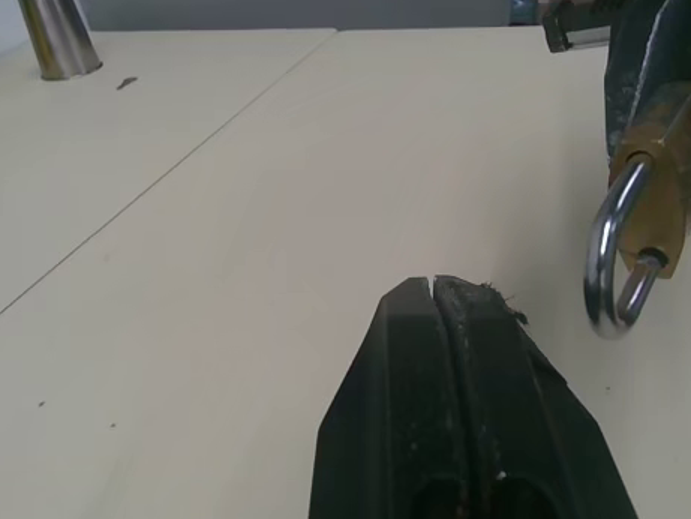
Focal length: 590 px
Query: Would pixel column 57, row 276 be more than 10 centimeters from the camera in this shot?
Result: Yes
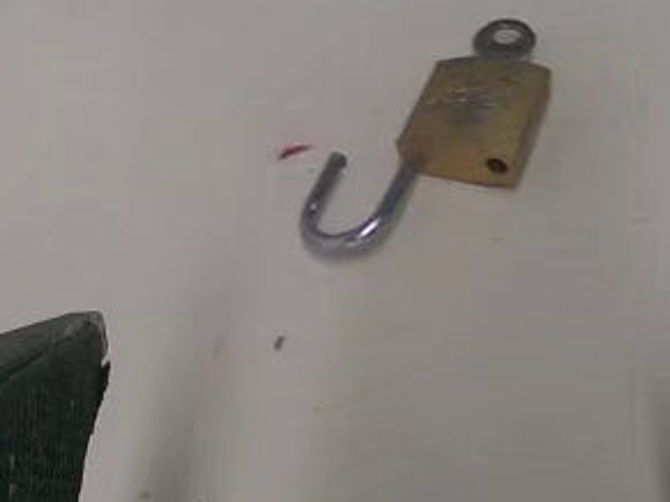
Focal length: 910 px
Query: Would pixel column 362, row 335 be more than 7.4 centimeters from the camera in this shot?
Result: Yes
